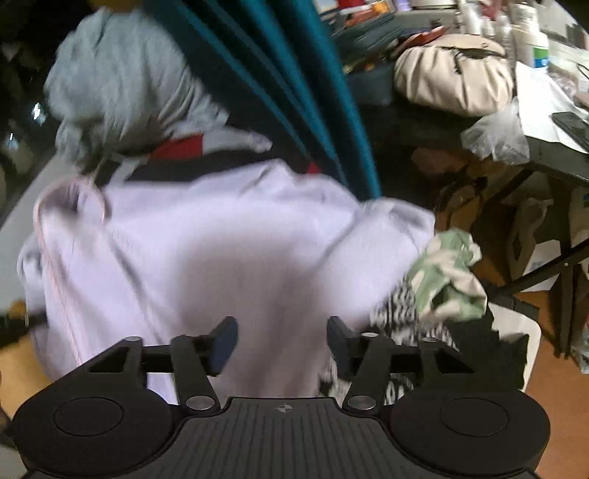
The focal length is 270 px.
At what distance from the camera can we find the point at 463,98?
0.929ft

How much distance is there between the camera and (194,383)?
64 millimetres

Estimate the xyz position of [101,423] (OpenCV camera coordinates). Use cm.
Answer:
(-3.9, 3.6, 4.2)

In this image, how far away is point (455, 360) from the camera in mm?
70

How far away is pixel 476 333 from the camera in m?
0.202

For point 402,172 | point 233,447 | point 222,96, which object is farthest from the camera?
point 402,172

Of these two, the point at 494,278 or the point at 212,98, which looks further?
the point at 494,278

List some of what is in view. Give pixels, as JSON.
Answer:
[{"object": "cluttered counter", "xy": [552, 151]}]

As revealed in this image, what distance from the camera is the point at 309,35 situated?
0.858ft

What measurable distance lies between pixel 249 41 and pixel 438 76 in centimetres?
27.5

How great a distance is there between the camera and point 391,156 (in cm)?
71.0

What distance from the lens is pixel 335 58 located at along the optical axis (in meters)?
0.288

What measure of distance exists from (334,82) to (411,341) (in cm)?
32.7

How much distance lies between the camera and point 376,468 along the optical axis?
0.036 meters

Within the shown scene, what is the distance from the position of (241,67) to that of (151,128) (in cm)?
16.5

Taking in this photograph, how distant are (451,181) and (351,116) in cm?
43.8

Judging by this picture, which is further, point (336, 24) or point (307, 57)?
point (336, 24)

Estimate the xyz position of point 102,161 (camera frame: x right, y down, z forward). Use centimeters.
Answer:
(-36.5, -19.3, 45.5)
